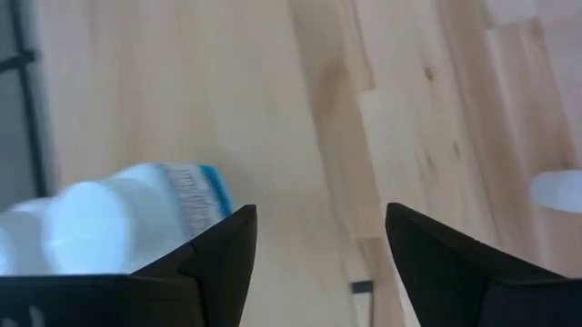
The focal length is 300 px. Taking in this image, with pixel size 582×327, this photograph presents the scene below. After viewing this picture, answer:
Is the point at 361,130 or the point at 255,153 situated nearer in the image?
the point at 255,153

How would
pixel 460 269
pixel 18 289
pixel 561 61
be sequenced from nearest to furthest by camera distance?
pixel 18 289, pixel 460 269, pixel 561 61

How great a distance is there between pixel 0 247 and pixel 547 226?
1.229 feet

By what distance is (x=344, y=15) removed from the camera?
0.313 metres

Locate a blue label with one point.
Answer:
(195, 198)

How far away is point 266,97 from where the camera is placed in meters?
0.177

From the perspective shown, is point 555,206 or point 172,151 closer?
point 172,151

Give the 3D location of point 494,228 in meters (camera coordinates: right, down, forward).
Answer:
(0.188, 0.058, 0.273)

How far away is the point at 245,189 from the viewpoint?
178mm

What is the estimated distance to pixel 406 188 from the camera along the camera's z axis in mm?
293

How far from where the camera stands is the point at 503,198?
10.71 inches

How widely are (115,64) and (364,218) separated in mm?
253

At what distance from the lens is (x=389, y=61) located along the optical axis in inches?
11.83

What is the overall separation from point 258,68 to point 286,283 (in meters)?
0.129

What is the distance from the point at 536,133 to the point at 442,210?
10.9 cm

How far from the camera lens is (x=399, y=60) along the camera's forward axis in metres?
0.298

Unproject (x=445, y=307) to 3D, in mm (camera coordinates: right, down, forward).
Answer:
(37, 34, 71)

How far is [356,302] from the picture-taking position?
11.90 inches
